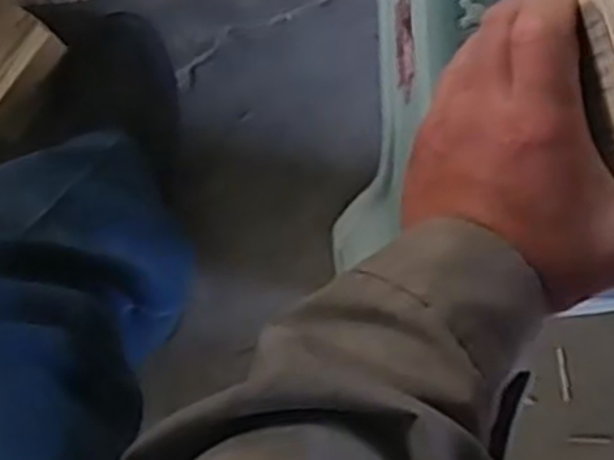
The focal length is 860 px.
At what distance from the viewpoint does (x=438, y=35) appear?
0.45m

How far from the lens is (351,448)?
304 millimetres

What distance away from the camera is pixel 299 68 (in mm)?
759

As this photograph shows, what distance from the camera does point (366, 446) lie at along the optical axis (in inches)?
12.11

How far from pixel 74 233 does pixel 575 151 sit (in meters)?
0.29

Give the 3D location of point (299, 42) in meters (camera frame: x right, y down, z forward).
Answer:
(-0.008, -0.167, 0.756)

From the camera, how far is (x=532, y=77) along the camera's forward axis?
36.9cm

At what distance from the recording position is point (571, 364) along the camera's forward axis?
746 mm

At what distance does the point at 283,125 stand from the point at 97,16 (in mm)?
194

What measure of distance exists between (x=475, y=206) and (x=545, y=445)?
426 mm

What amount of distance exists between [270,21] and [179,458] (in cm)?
52.0

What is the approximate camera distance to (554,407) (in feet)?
2.45

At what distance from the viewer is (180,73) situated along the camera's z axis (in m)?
0.75

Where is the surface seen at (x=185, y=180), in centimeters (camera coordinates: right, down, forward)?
(-10.7, -4.4, 75.0)

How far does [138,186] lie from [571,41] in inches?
12.93

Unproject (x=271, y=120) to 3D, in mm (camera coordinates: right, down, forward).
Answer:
(-32, -98, 762)

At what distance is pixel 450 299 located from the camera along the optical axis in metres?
0.35

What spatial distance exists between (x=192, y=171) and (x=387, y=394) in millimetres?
477
